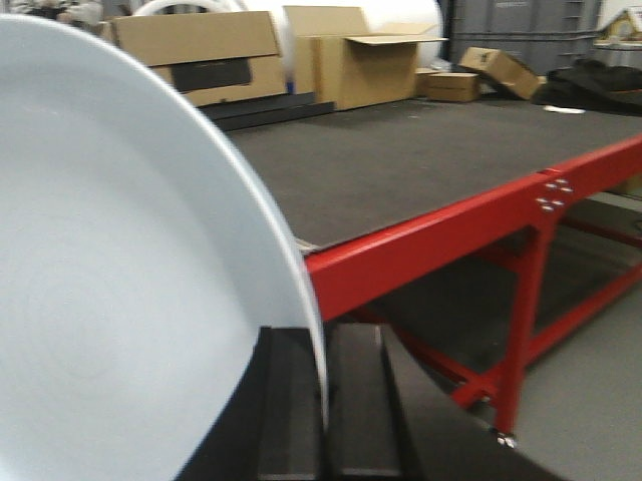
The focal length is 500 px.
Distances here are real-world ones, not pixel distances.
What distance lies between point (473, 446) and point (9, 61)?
6.51 inches

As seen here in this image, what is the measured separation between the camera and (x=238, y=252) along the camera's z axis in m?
0.129

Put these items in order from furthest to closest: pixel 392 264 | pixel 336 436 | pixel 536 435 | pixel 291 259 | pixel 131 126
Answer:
pixel 536 435 > pixel 392 264 > pixel 131 126 > pixel 291 259 > pixel 336 436

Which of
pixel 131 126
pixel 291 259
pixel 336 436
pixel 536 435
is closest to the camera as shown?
pixel 336 436

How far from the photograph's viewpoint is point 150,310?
0.146 metres

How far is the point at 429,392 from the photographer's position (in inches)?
3.42

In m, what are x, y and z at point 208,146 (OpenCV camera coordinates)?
(-0.027, -0.017, 0.114)

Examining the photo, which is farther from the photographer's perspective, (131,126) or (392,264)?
(392,264)

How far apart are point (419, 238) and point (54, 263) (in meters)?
0.727

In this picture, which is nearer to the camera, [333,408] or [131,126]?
[333,408]

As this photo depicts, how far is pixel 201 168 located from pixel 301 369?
0.180ft

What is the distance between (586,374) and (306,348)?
2.482m

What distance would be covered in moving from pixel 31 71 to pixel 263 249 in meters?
0.084

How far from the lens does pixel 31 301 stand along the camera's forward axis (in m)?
0.156

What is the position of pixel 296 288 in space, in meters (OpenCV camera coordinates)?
(-0.006, 0.015, 0.109)

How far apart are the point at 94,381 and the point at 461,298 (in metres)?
2.849

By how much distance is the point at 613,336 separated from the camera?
97.02 inches

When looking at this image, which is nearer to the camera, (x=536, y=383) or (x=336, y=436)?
(x=336, y=436)

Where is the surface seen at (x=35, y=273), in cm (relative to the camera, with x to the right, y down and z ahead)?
(-9.0, 1.7, 15.5)

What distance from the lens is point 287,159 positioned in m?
1.014

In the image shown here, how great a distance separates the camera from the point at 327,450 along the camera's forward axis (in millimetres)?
79

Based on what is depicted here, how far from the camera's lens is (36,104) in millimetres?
143

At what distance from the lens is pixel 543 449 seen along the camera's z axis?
182.4 cm
